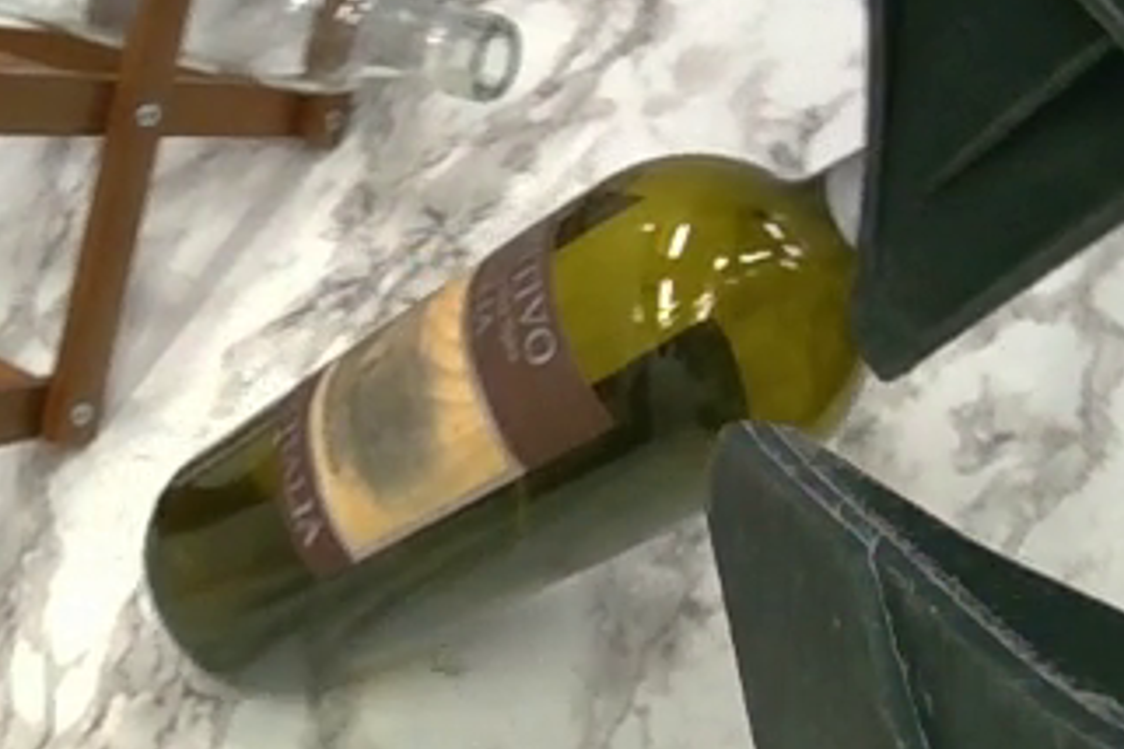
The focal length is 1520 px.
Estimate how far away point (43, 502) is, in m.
0.509
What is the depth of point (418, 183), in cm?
57.2
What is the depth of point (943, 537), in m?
0.111
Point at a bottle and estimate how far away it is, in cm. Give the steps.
Pixel: (470, 460)
Edges: (445, 287), (618, 551)
Size in pixels = √((618 − 445)² + (551 − 287)²) = 316 px
Real size ≈ 7.0 cm
Depth = focal length × real size / size in pixels = 1520 × 7.0 / 316 = 33.7 cm
